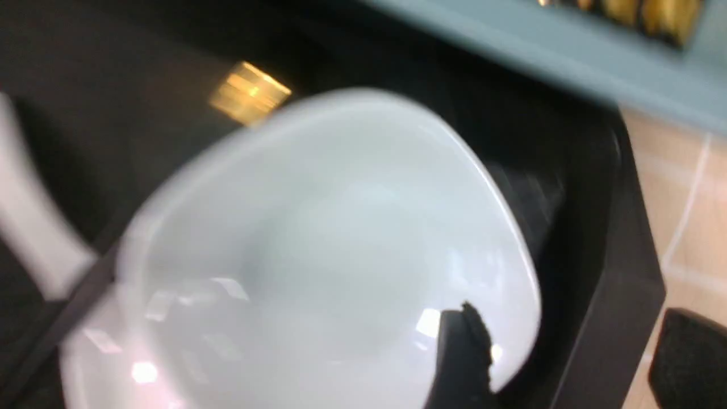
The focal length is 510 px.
point column 32, row 147 camera range (millimeters) ... 204
depth reading for point column 561, row 183 (millimeters) ... 217
distance camera to point column 249, row 25 (millimeters) ... 201
